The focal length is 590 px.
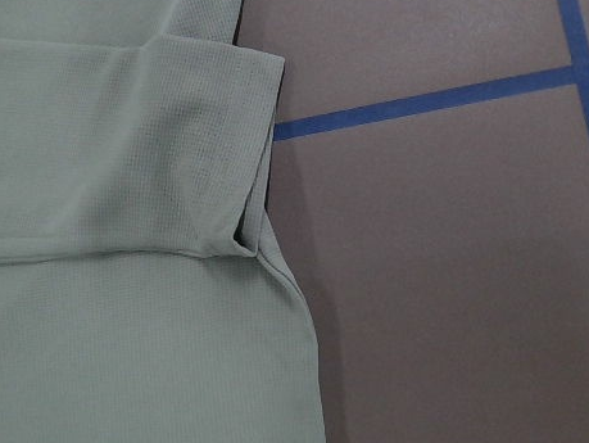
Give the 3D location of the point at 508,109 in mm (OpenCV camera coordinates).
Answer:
(111, -58, 308)

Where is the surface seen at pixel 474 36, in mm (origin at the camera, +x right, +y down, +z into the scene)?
(96, -99, 316)

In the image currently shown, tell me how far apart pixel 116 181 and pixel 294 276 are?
4.62 inches

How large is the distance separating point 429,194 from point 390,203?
0.066 feet

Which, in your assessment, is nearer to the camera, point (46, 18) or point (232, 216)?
point (232, 216)

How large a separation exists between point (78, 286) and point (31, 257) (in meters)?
0.034

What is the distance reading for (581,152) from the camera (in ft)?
0.978

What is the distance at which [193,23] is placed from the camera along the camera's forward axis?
1.121ft

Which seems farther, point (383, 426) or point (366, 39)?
point (366, 39)

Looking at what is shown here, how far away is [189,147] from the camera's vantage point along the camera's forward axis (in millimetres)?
332

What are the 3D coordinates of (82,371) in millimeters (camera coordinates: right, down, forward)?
(-117, 83, 328)

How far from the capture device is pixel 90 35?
0.361 m

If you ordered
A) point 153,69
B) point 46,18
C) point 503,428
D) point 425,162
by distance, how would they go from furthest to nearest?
point 46,18 > point 153,69 > point 425,162 > point 503,428

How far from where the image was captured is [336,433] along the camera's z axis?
30.1cm

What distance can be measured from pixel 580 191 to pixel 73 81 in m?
0.291

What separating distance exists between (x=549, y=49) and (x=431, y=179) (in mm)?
91

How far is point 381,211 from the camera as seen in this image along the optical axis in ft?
1.027

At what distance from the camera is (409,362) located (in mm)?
300

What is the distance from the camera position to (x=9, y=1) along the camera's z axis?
1.227ft

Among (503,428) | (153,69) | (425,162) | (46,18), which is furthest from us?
(46,18)

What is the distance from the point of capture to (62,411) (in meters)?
0.327

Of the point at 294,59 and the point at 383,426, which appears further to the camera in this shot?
the point at 294,59

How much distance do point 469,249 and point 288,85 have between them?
0.438 ft
